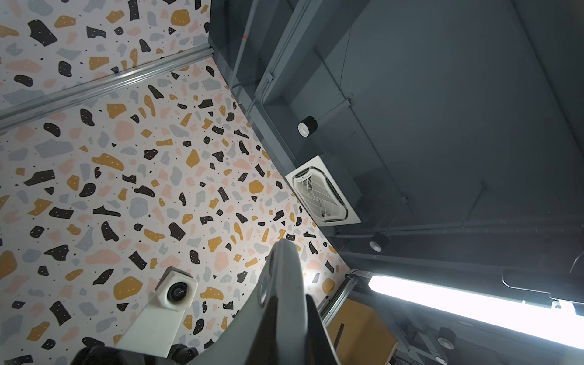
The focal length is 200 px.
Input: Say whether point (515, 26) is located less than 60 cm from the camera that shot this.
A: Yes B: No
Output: B
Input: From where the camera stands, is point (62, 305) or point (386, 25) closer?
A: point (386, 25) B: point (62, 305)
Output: B
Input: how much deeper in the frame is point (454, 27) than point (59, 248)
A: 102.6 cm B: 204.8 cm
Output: A
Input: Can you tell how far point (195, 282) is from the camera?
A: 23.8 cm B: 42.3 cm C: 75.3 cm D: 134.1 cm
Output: A
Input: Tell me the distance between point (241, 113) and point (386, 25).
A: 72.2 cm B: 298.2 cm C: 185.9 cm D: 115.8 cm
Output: C
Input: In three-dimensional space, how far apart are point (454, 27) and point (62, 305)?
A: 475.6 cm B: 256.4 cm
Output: B
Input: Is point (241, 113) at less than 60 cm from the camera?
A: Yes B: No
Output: B
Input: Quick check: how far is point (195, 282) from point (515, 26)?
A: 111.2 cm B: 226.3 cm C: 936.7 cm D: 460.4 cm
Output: B
